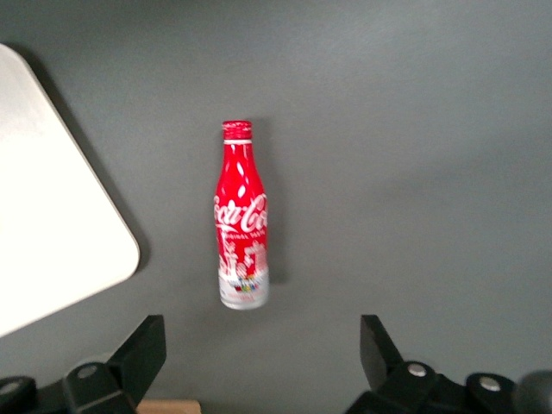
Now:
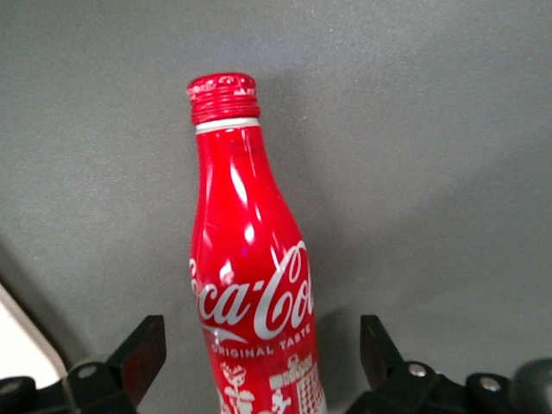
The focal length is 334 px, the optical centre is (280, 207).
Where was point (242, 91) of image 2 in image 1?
[246, 129]
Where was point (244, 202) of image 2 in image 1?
[241, 175]
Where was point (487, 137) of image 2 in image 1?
[355, 156]
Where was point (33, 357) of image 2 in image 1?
[123, 242]
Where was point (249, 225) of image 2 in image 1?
[242, 185]
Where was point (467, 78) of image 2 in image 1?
[348, 128]
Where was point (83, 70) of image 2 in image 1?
[167, 102]
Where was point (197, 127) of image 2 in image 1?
[225, 141]
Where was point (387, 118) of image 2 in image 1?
[310, 143]
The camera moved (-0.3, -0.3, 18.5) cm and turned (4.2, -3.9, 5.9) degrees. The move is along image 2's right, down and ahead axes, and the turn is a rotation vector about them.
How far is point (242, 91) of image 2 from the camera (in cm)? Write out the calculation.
In image 1: (246, 129)
Lens distortion: small
With the camera's turn undone = (246, 129) rotated by (-4.2, 3.9, -5.9) degrees = (263, 157)
Parallax in y = 157 − 91 = 66 px
Pixels from centre = 157 − 207 = -50 px
Depth = (focal length × move down − pixels from centre × move ahead) ÷ parallax = (334 × (-0.3) − (-50) × 18.5) ÷ 66 = (-100.2 − (-925)) ÷ 66 = 824.8 ÷ 66 = 12.5 cm
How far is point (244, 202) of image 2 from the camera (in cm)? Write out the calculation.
In image 1: (241, 175)
Lens distortion: small
With the camera's turn undone = (241, 175) rotated by (-4.2, 3.9, -5.9) degrees = (262, 203)
Parallax in x = 262 − 244 = 18 px
Pixels from centre = 262 − 280 = -18 px
Depth = (focal length × move right − pixels from centre × move ahead) ÷ parallax = (334 × (-0.3) − (-18) × 18.5) ÷ 18 = (-100.2 − (-333)) ÷ 18 = 232.8 ÷ 18 = 12.9 cm
